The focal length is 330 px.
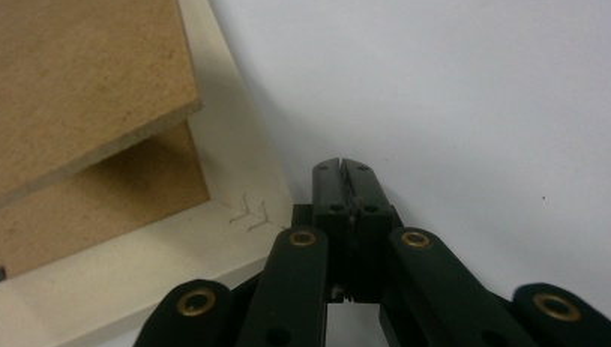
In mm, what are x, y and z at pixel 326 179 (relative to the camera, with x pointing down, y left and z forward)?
(2, -6, 92)

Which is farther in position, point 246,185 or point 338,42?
point 338,42

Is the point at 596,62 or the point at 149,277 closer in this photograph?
the point at 149,277

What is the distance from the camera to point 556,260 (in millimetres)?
105

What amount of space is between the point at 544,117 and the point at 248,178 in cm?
11.8

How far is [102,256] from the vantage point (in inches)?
3.89

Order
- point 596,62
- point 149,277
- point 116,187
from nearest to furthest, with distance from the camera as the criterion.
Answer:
point 149,277 < point 116,187 < point 596,62

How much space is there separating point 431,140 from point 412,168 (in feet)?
0.050

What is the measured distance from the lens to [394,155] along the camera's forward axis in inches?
4.89

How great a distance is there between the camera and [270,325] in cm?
5.0

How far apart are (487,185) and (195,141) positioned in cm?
11.1

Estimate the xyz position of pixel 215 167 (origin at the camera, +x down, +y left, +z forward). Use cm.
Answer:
(-0.2, 3.1, 11.4)

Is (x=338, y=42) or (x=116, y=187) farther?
(x=338, y=42)

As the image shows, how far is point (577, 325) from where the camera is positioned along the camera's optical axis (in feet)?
0.166

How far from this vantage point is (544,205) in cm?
11.3

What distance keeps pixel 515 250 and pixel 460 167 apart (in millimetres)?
33

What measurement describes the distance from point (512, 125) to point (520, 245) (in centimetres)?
4.9

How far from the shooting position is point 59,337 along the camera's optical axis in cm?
8.9

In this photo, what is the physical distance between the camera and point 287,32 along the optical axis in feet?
0.510

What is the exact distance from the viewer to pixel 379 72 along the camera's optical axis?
14.2 centimetres

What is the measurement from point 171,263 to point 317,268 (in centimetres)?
5.4

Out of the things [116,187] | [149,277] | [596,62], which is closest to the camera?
[149,277]

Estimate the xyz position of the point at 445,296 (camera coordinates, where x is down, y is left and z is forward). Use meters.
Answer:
(0.021, -0.024, 0.055)
